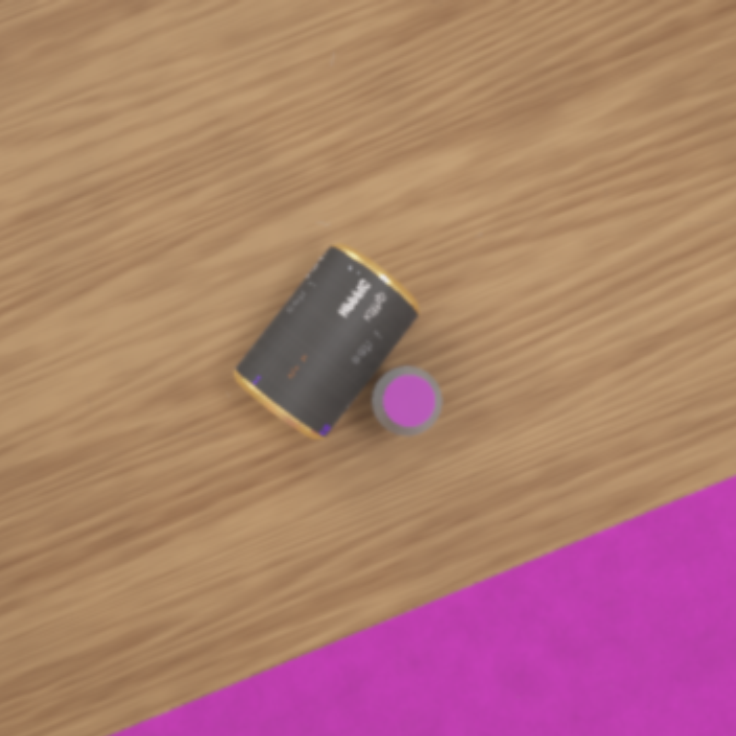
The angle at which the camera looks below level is 87°.
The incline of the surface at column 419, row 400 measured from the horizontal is 0°.
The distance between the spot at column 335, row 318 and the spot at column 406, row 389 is 6.2 cm.
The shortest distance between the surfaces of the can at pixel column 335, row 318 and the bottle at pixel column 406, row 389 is 0.5 cm.
